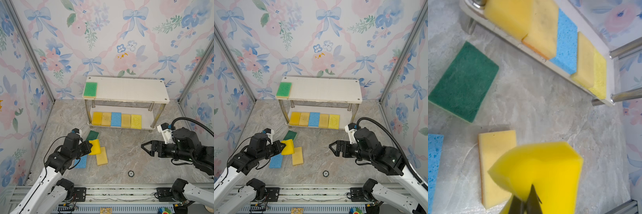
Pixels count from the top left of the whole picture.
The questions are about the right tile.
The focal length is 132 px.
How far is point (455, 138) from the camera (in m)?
0.22
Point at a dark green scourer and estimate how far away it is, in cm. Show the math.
Position in the image: (463, 81)
Endpoints: (448, 111), (486, 55)
Span in the image = sqrt((486 - 448)**2 + (111 - 55)**2) = 68 px
Physical span ~ 11.4 cm
Distance = focal length * physical span / span in the image = 132 * 11.4 / 68 = 22.1 cm
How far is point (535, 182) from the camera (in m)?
0.09
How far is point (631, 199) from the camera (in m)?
0.64
